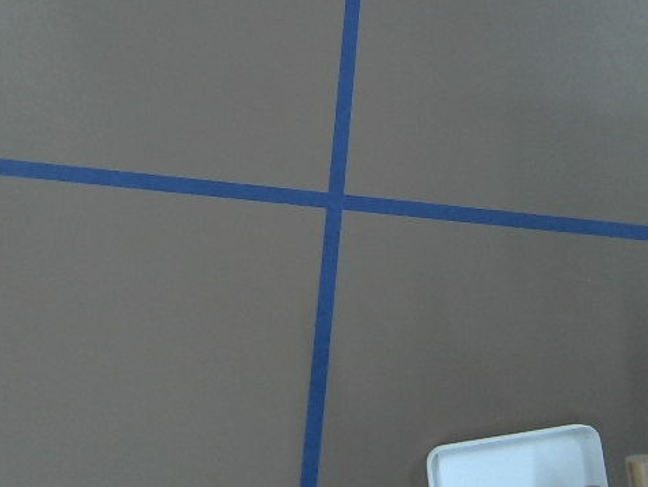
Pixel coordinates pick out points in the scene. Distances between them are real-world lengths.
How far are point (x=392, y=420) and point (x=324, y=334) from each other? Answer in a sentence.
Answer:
That's roughly 6.4 centimetres.
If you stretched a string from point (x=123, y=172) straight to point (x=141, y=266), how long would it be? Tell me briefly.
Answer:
Somewhere around 5.8 centimetres.
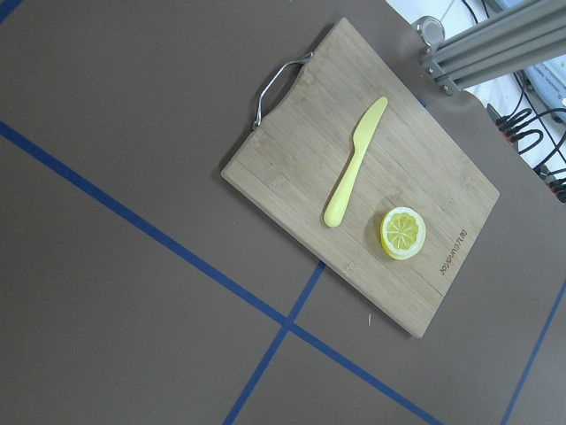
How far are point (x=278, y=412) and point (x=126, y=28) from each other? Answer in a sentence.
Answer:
That's roughly 43.3 centimetres.
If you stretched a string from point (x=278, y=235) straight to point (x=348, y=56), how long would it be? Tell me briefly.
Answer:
Somewhere around 22.8 centimetres.
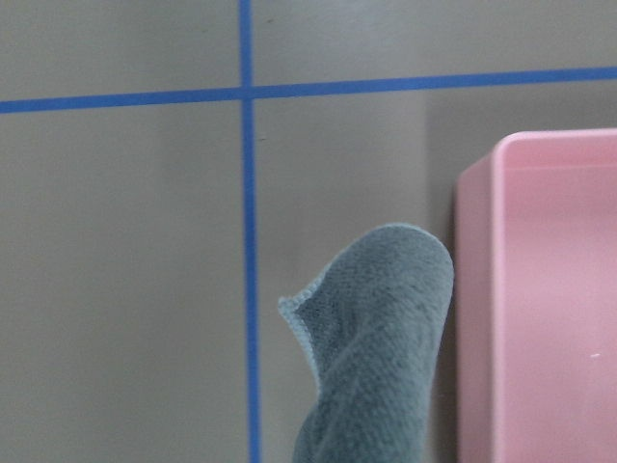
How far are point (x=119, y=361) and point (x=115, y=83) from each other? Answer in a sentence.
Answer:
That's roughly 23.4 centimetres.
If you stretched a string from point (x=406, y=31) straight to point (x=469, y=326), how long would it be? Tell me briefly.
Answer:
Somewhere around 24.2 centimetres.
